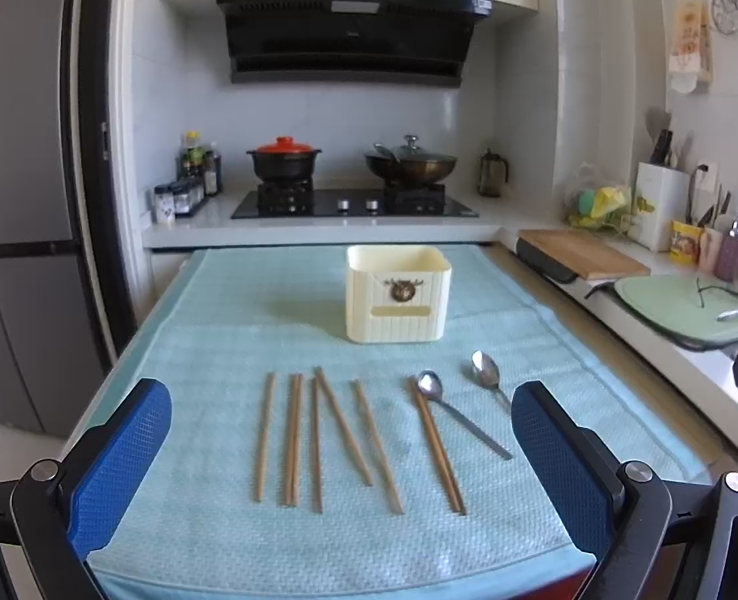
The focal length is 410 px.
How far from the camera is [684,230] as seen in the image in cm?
88.5

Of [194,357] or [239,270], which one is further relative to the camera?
[239,270]

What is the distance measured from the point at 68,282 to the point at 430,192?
117.4cm

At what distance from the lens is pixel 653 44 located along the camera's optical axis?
0.861 meters

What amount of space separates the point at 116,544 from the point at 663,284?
39.83 inches

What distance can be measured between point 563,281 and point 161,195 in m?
1.055

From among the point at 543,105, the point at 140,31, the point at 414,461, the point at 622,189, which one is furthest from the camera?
the point at 543,105

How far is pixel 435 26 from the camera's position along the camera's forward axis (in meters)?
1.194

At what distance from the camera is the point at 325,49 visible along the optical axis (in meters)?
1.237

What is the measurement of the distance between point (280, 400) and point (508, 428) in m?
0.296

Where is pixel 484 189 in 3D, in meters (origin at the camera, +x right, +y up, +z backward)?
(0.470, 0.438, -1.559)

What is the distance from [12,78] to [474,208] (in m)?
1.532

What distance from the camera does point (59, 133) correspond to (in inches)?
30.70

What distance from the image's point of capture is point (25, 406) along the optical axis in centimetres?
112.0

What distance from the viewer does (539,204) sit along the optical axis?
1.293 meters

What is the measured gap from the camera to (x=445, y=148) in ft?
5.203

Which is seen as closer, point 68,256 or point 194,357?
point 194,357

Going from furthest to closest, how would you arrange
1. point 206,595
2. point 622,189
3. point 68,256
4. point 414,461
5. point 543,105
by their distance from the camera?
point 543,105, point 622,189, point 68,256, point 414,461, point 206,595

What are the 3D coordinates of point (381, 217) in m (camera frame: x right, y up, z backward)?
(0.039, 0.239, -1.173)

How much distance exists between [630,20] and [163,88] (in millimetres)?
1518

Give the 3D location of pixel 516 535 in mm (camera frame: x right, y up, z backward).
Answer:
(147, -232, -333)

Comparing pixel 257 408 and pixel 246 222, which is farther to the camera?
pixel 246 222

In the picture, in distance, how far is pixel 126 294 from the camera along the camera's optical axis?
98.7cm
